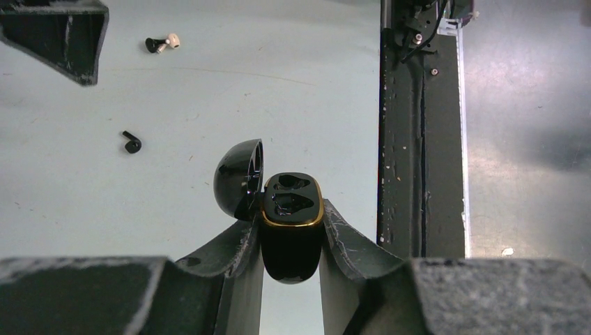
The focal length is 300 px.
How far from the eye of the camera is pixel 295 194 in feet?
0.39

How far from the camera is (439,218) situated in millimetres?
399

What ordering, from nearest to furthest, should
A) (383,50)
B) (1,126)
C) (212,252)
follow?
(212,252)
(1,126)
(383,50)

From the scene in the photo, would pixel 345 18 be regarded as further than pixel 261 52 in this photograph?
Yes

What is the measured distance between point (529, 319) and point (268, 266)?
2.02 inches

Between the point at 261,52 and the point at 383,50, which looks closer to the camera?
the point at 261,52

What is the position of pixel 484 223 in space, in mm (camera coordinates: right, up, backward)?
(256, -77, -409)

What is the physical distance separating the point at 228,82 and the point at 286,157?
0.415 ft

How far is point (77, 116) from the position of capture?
35.6 cm

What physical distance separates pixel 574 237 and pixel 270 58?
503 millimetres

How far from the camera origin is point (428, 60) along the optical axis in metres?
0.45

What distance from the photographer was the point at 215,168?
37.0 centimetres

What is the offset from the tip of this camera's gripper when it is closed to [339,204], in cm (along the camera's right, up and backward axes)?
(5.6, -2.8, -23.7)

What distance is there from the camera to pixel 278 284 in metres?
0.07

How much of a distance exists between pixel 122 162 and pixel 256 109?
6.85 inches

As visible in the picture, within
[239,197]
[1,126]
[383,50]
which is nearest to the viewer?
[239,197]

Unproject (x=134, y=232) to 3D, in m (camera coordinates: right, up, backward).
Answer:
(-0.187, -0.073, -0.341)

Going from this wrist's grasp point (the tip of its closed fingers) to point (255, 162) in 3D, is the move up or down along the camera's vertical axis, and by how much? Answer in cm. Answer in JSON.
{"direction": "up", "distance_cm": 2.1}

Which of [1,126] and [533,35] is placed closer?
[1,126]

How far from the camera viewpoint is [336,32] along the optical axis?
1.431 feet

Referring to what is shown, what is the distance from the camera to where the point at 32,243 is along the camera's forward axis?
0.32 m

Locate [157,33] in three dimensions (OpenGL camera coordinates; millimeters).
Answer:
(-185, 176, -392)

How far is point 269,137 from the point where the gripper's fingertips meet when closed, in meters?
0.25

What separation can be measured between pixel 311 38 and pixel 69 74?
0.30 meters

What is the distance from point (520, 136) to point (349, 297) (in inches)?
21.11

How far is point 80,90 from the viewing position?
1.188 feet

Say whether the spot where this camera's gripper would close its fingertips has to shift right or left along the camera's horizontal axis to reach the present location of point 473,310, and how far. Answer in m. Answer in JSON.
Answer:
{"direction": "right", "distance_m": 0.019}
